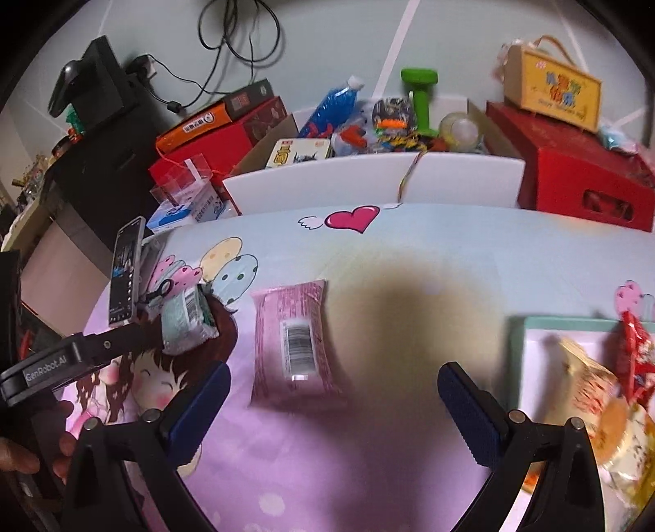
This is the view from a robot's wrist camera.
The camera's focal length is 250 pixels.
<question>Depth-wise, which is further back, the spot at pixel (213,222) or the spot at pixel (171,371)? Answer in a sentence.</question>
<answer>It would be the spot at pixel (213,222).</answer>
<question>Give an estimate of the distance between the spot at pixel (213,222) and the spot at pixel (425,449). Tell me briefly.</question>
<answer>Around 0.370m.</answer>
<question>How far back from the spot at pixel (365,245) is the spot at pixel (186,123) along the optical axis? Tell me briefly.</question>
<answer>Around 0.140m, I think.</answer>
<question>Work out which of the spot at pixel (190,378) and the spot at pixel (425,449) is closer to the camera. Answer in a sentence.</question>
<answer>It looks like the spot at pixel (425,449) is nearer.</answer>
